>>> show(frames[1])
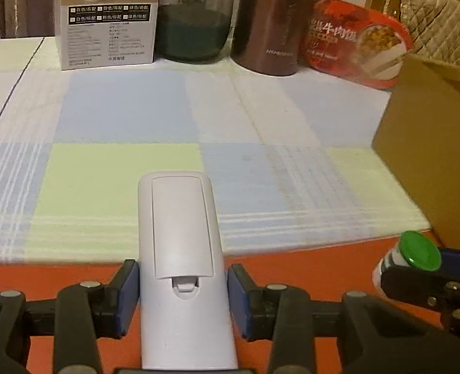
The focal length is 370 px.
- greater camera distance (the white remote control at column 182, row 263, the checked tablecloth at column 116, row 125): the checked tablecloth
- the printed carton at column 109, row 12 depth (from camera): 16.4 inches
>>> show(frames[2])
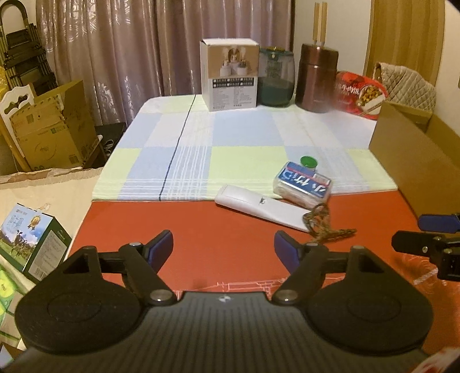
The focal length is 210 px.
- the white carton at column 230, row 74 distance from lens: 19.3 inches
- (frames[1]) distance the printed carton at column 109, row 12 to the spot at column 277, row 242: 13.8 inches
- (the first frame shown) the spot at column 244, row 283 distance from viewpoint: 4.7 inches
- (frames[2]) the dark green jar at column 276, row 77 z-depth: 20.2 inches
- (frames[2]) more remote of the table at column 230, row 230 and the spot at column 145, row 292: the table at column 230, row 230
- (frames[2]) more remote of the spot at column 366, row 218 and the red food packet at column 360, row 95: the red food packet at column 360, row 95
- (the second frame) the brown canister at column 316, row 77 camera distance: 19.6 inches
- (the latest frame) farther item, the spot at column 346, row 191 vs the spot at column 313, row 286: the spot at column 346, row 191
